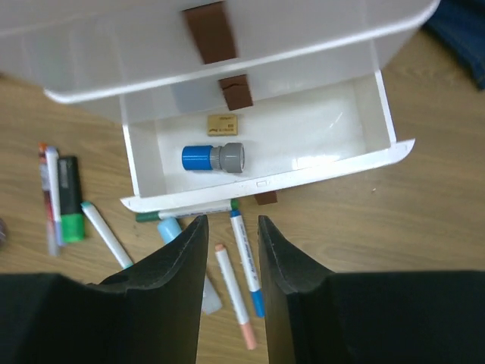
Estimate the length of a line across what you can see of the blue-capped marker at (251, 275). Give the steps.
Actual span ~ 12.4 cm
Edges: (234, 210), (262, 316)
Apparent span = sqrt((262 - 234)**2 + (316 - 210)**2) = 110 px
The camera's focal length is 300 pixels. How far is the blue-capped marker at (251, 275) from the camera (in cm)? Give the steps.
Distance from the camera = focal length * actual span / apparent span = 300 * 12.4 / 110 = 33.8 cm
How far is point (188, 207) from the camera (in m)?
0.343
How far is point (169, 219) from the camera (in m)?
0.340
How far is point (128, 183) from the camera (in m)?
0.362
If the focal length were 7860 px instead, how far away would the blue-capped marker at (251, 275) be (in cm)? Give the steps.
Distance from the camera = focal length * actual span / apparent span = 7860 * 12.4 / 110 = 886.0 cm
